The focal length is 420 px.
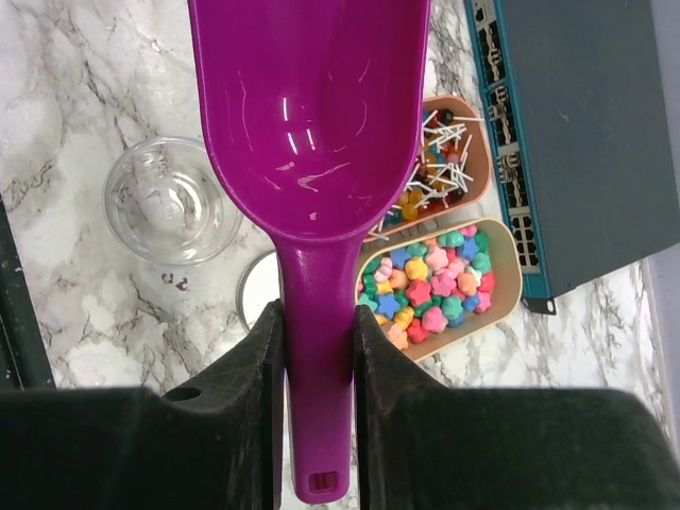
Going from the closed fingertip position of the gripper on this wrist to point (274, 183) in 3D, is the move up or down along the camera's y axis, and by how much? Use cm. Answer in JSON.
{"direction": "up", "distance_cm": 4.1}

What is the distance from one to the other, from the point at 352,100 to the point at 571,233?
16.48 inches

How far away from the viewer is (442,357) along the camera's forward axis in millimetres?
424

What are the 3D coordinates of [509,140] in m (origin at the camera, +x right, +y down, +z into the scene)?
(0.176, -0.124, 0.438)

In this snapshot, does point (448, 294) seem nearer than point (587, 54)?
Yes

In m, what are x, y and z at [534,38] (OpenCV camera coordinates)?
(0.202, -0.231, 0.434)

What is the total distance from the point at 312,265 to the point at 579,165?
45.5cm

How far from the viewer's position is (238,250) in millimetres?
332

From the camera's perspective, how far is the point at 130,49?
0.30 metres

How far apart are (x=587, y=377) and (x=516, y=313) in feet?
0.52

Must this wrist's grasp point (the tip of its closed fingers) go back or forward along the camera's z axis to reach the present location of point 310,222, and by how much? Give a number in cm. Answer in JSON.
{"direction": "back", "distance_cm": 3.3}

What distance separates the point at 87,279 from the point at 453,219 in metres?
0.33

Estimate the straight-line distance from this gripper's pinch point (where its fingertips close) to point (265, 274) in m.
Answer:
0.19

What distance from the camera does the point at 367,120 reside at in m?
0.12

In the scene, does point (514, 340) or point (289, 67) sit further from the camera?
point (514, 340)

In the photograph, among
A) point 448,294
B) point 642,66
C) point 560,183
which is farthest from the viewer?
point 642,66

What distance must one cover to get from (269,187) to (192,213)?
0.716ft

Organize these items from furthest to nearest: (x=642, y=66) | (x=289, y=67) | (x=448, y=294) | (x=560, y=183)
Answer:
(x=642, y=66) > (x=560, y=183) > (x=448, y=294) > (x=289, y=67)

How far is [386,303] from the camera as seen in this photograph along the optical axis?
1.173 feet

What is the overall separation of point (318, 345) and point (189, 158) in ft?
0.79

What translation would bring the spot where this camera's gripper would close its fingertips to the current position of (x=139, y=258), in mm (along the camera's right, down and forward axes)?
(-141, -19, 150)

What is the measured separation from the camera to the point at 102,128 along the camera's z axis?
0.29 m

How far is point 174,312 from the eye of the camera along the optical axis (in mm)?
309

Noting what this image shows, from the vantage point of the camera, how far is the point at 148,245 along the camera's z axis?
0.989ft

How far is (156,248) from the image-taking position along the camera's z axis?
0.30m

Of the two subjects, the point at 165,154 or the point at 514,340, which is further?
the point at 514,340

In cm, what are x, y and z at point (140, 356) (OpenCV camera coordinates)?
(-14.6, 7.1, 29.8)
